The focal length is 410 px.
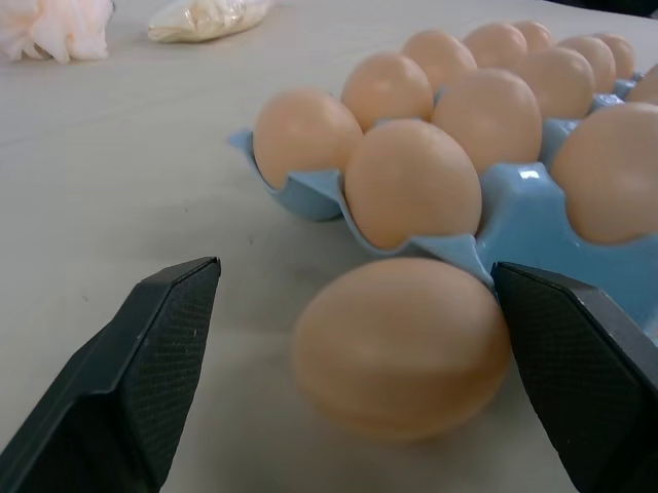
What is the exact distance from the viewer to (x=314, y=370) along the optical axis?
3.37 inches

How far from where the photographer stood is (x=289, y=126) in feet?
0.44

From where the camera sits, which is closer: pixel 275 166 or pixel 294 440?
pixel 294 440

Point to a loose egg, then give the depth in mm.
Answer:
[401,344], 81 mm

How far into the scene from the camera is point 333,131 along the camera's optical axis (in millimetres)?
135

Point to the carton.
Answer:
[519,210]

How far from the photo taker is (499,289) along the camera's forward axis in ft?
0.33

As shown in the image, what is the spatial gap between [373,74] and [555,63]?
0.265ft

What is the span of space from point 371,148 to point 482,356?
0.06 meters

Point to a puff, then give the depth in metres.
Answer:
(57, 26), 0.307 metres

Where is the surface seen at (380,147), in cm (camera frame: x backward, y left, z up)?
(-11.4, -1.5, 2.8)

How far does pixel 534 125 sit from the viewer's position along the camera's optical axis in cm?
14.4

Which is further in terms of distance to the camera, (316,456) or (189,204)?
(189,204)

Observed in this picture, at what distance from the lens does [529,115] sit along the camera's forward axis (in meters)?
0.14

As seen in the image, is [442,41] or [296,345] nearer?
[296,345]

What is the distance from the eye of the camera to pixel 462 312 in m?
0.09

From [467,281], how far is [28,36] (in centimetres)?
37.9

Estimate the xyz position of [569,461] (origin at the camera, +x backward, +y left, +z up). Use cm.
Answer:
(-7.1, -4.2, -3.8)

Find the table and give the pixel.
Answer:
(134, 175)

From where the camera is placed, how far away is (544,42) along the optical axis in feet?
0.80

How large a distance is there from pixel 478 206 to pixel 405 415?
0.07m
